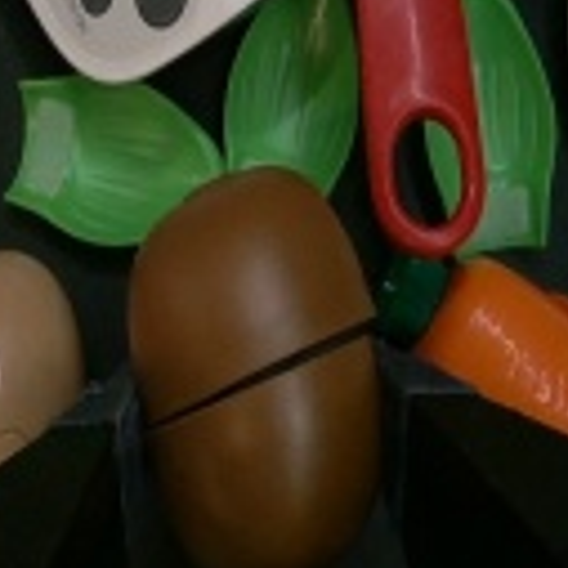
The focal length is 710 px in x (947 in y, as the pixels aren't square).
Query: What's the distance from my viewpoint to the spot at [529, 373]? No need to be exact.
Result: 16 centimetres.
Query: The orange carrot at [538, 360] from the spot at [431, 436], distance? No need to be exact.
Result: 7 centimetres.
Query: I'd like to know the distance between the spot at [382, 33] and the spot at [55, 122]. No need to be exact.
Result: 8 centimetres.
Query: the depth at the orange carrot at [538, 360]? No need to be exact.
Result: 17 centimetres.
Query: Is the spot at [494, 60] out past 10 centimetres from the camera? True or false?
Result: True.
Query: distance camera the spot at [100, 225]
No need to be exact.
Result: 18 centimetres.
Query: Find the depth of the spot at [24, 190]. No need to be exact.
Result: 17 centimetres.
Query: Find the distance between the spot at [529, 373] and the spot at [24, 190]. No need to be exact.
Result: 13 centimetres.
